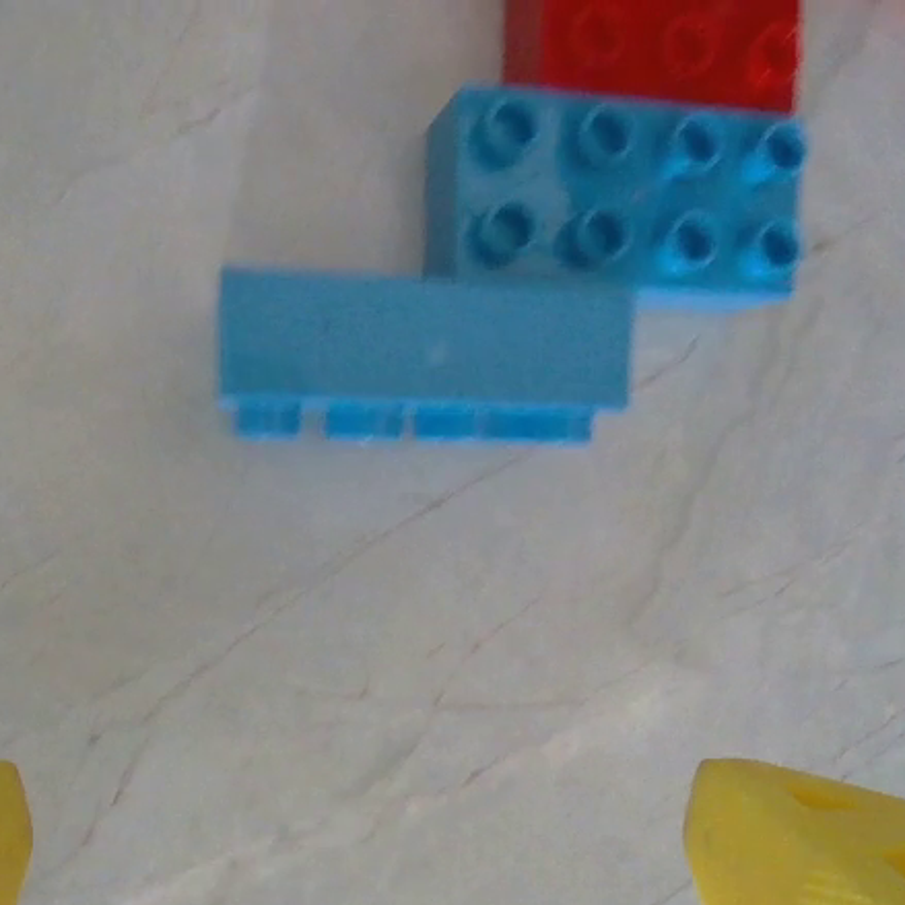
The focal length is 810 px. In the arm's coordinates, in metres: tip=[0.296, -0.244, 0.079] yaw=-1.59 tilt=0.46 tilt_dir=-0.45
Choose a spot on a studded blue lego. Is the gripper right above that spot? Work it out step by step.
Studded blue lego: at (623, 203)
Spot straight below the gripper: (290, 674)
Error right in the picture: about 0.053 m
Error up in the picture: about 0.082 m
Picture right, in the arm's axes = (cos(yaw), sin(yaw)) = (cos(-1.59), sin(-1.59)) = (-0.019, -1.000)
Picture up, in the arm's axes = (-sin(yaw), cos(yaw)) = (1.000, -0.019)
Move = error right * picture right + error up * picture up = 0.053 * (-0.019, -1.000) + 0.082 * (1.000, -0.019) = (0.081, -0.055) m
Goal = tip + move = (0.296, -0.244) + (0.081, -0.055) = (0.377, -0.299) m
Length of the move = sqrt(0.081^2 + (-0.055)^2) = 0.098 m
Lined up (within 0.02 m)? 0.098 >= 0.02, so no
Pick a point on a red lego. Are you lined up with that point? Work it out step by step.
Red lego: at (654, 44)
Spot straight below the gripper: (290, 674)
Error right in the picture: about 0.060 m
Error up in the picture: about 0.109 m
Picture right, in the arm's axes = (cos(yaw), sin(yaw)) = (cos(-1.59), sin(-1.59)) = (-0.019, -1.000)
Picture up, in the arm's axes = (-sin(yaw), cos(yaw)) = (1.000, -0.019)
Move = error right * picture right + error up * picture up = 0.060 * (-0.019, -1.000) + 0.109 * (1.000, -0.019) = (0.108, -0.062) m
Goal = tip + move = (0.296, -0.244) + (0.108, -0.062) = (0.404, -0.306) m
Length of the move = sqrt(0.108^2 + (-0.062)^2) = 0.125 m
Lined up (within 0.02 m)? 0.125 >= 0.02, so no
